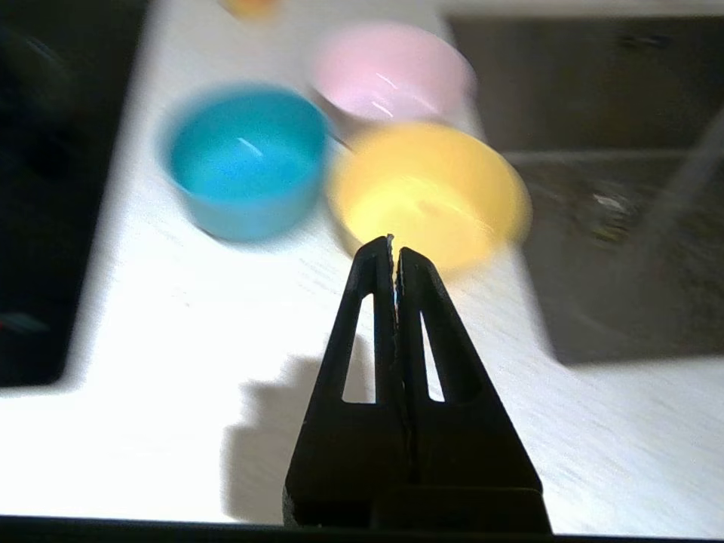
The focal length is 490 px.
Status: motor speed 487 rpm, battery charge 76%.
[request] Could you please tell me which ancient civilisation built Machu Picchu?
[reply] Machu Picchu was built by the Inca.
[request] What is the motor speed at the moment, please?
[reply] 487 rpm.
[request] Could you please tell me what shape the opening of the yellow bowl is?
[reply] Round.
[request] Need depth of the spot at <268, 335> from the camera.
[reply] Along the camera's viewing axis, the spot at <268, 335> is 312 mm out.
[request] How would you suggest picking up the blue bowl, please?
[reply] Grip it gently by the rim.
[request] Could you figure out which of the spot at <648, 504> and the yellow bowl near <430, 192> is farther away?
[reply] Of the spot at <648, 504> and the yellow bowl near <430, 192>, the more remote from the camera is the yellow bowl near <430, 192>.
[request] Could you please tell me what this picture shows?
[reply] A black gripper points towards blue, pink and yellow bowls on a pale countertop beside a sink.
